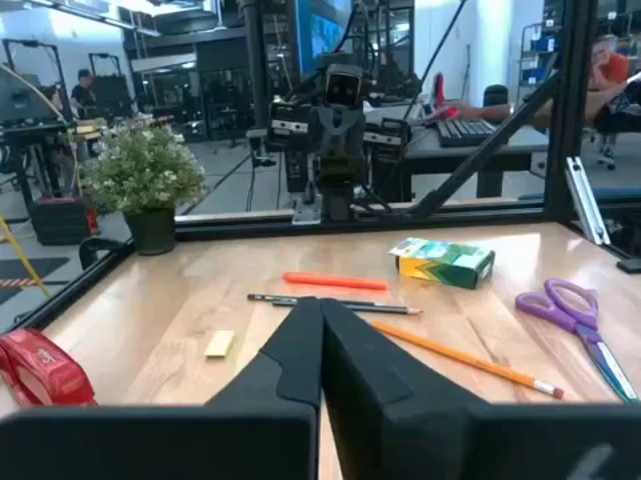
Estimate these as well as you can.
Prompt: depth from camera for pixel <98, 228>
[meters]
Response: 3.506 m

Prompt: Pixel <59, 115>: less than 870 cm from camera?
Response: yes

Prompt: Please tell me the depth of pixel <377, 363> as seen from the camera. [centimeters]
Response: 7.2 cm

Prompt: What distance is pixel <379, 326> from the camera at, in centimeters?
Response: 46.1 cm

